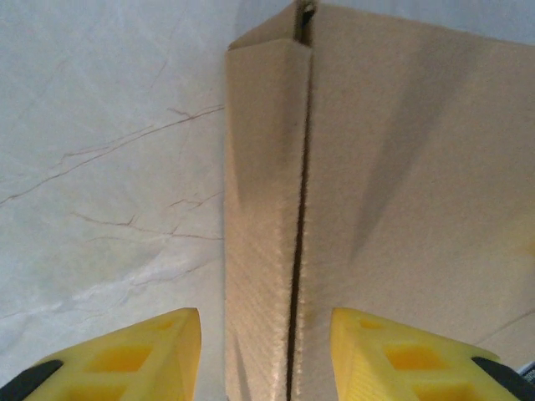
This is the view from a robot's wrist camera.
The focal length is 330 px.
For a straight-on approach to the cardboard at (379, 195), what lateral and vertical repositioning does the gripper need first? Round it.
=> 0.04 meters to the right / 0.03 meters up
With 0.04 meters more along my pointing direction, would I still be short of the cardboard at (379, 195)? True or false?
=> false
